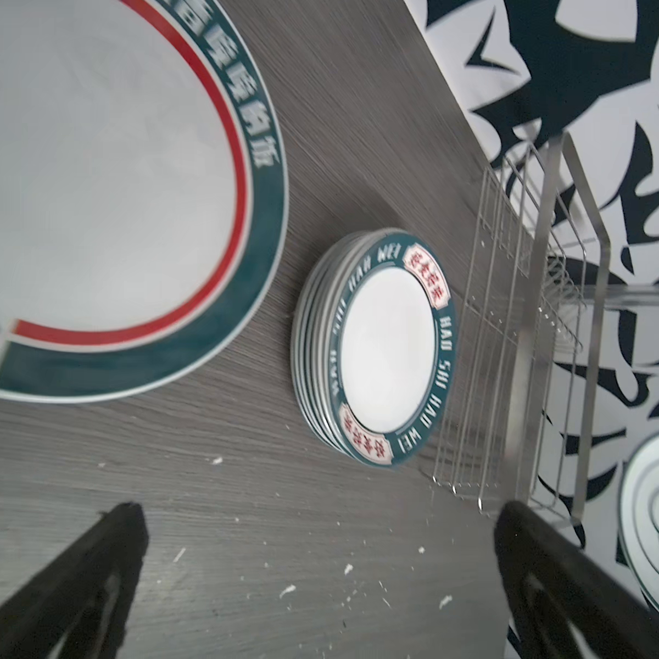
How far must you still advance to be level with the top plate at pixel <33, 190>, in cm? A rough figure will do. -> Around 10 centimeters forward.
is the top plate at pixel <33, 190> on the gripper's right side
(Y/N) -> N
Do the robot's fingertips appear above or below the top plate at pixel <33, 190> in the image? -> The robot's fingertips appear below the top plate at pixel <33, 190> in the image.
